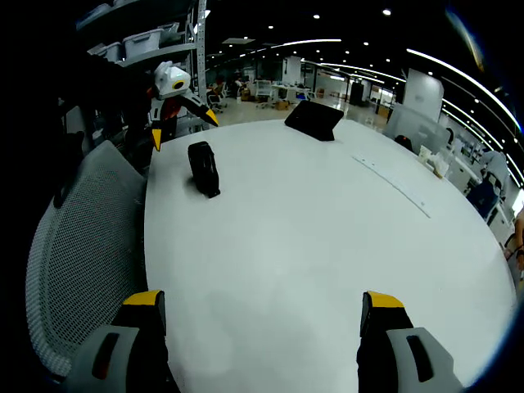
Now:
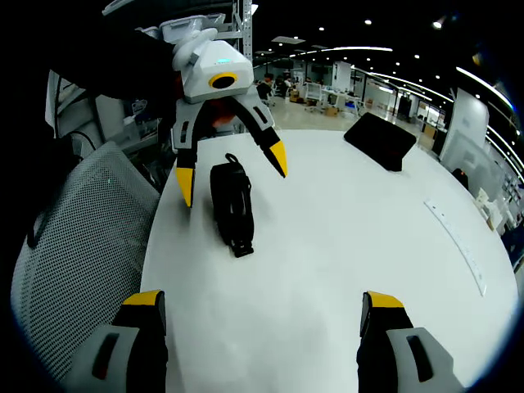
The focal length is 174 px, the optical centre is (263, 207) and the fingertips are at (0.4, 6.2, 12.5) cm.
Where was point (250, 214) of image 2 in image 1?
[216, 171]
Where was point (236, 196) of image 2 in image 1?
[206, 155]
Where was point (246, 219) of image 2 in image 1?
[213, 173]
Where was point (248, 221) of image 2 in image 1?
[215, 175]
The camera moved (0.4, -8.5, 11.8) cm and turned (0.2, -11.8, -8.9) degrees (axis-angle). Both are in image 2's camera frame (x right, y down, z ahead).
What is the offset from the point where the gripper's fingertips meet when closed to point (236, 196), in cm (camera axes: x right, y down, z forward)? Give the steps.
In image 1: (206, 155)
Lens distortion: too large to triangulate
Depth ≈ 19.6 cm
Right of the camera = (x - centre x) * depth / focal length = (236 - 263) * 19.6 / 174 = -3.0 cm
Down from the camera = (y - centre y) * depth / focal length = (196 - 207) * 19.6 / 174 = -1.2 cm
Offset = (right, down, depth) - fingertips = (-3.0, -1.2, 19.6) - (0.4, 6.2, 12.5) = (-3.4, -7.4, 7.1) cm
Would the fingertips close on that exact spot? no
